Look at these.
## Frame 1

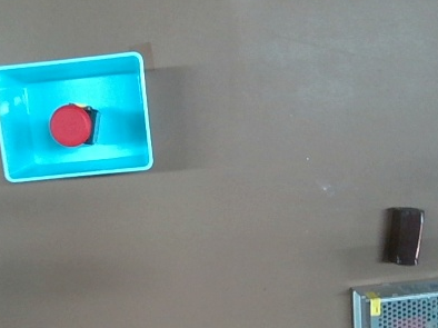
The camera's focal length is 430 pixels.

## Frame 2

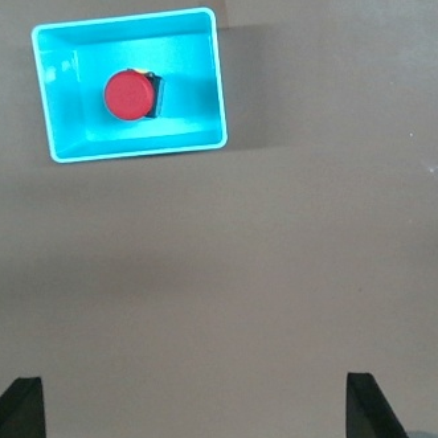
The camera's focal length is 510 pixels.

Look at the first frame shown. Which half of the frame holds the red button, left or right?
left
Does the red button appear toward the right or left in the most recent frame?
left
